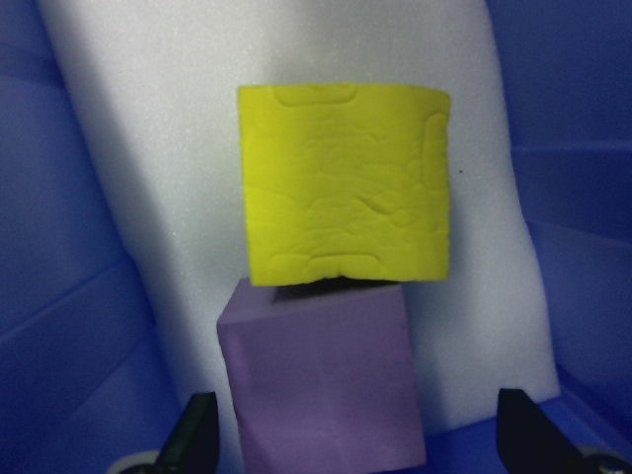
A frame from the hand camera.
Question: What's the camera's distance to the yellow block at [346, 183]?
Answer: Around 13.1 centimeters.

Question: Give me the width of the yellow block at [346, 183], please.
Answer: Approximately 6.0 centimeters.

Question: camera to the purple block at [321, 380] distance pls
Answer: Approximately 13.8 centimeters.

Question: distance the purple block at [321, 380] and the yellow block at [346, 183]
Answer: Best guess: 6.0 centimeters.

